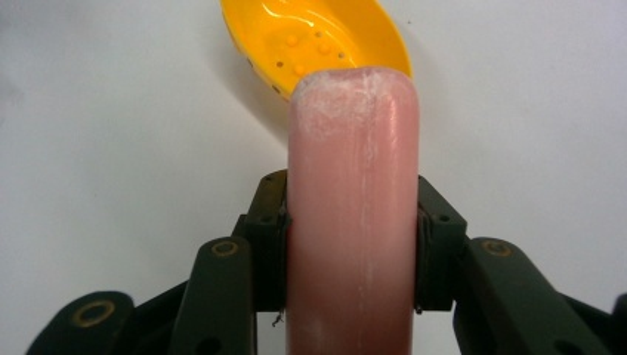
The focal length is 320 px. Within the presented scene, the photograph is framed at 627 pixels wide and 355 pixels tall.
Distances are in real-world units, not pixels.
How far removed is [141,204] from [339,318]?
179mm

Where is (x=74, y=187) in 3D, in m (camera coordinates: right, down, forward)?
(-0.157, 0.007, 0.211)

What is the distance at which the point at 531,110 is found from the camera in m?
0.215

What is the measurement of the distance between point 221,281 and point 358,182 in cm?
3.5

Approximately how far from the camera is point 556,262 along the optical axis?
0.641ft

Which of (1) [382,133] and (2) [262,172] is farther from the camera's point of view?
(2) [262,172]

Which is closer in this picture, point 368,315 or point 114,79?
point 368,315

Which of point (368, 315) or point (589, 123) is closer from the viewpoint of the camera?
point (368, 315)

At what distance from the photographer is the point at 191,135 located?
216mm

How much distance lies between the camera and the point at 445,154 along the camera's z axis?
21.0cm

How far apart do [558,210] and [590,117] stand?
2.75 inches

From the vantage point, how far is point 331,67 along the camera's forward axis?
0.201m

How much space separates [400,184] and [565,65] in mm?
230

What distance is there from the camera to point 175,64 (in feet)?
0.744

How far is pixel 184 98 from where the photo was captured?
0.222 metres

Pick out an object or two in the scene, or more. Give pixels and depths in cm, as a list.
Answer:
- pink sausage (354,215): 7.2 cm

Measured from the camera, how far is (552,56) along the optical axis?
22.3 centimetres

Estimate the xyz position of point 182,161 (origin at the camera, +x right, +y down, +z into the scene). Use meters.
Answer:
(-0.086, -0.010, 0.213)
